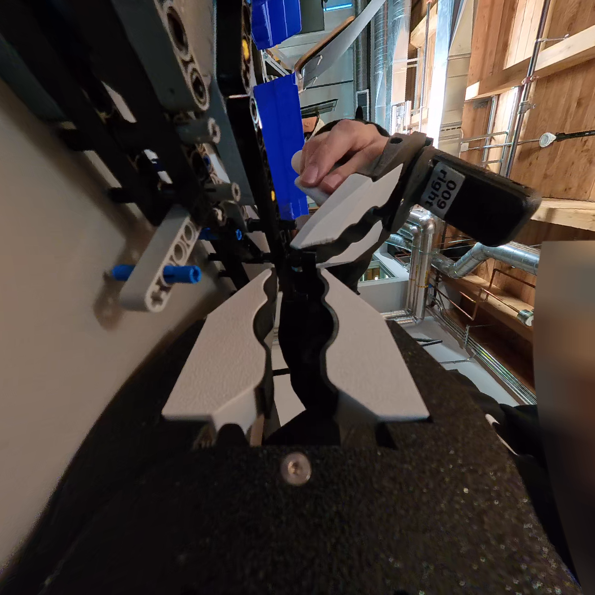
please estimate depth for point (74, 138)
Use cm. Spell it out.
Six centimetres.
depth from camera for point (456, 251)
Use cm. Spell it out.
Three hundred eighty centimetres.
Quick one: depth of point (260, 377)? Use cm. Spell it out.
Seven centimetres.
